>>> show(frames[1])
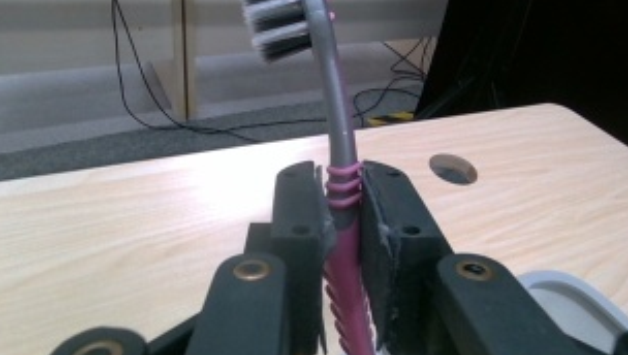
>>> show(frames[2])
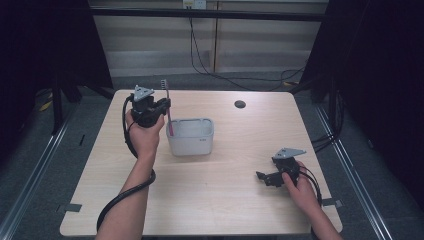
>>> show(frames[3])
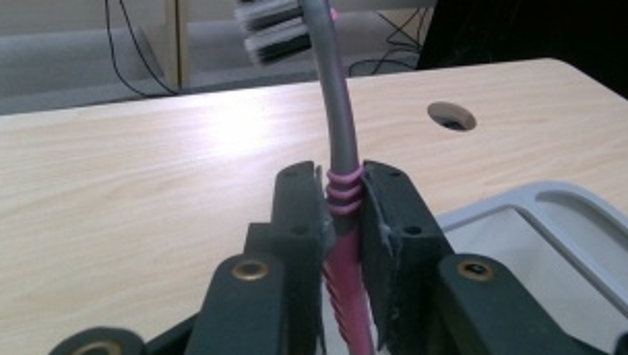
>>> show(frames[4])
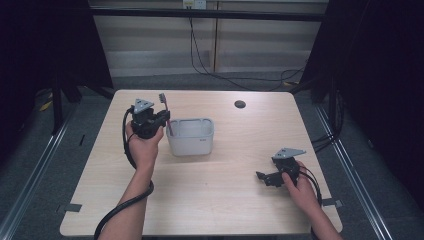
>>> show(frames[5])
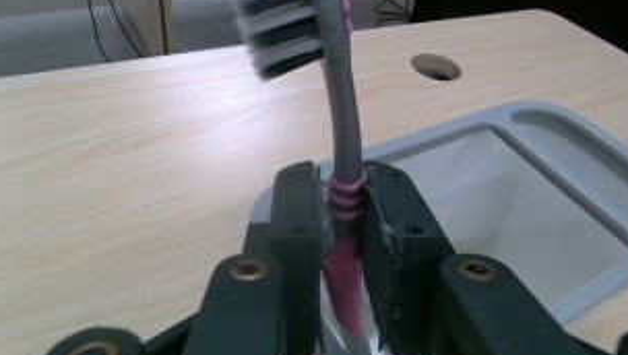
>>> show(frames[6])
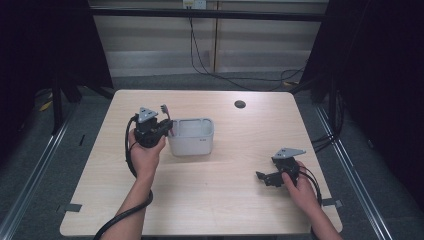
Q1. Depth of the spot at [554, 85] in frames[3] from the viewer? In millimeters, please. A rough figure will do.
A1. ~532 millimetres.

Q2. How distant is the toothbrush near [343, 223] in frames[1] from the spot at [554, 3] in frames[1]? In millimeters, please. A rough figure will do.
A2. ~1307 millimetres.

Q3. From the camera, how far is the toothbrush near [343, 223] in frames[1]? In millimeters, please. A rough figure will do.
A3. ~96 millimetres.

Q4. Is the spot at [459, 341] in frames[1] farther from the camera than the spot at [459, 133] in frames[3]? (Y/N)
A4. N.

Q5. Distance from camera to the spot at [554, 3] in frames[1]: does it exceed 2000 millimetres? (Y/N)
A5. N.

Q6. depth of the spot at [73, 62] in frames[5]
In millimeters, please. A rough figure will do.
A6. ~1394 millimetres.

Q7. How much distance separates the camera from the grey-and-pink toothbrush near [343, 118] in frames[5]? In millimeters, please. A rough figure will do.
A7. ~89 millimetres.

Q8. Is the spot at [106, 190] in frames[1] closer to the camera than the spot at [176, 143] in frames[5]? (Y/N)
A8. N.

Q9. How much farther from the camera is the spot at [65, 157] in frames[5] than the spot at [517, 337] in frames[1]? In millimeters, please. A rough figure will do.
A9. 230 millimetres.

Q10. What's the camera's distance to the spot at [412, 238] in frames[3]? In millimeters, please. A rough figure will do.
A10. ~76 millimetres.

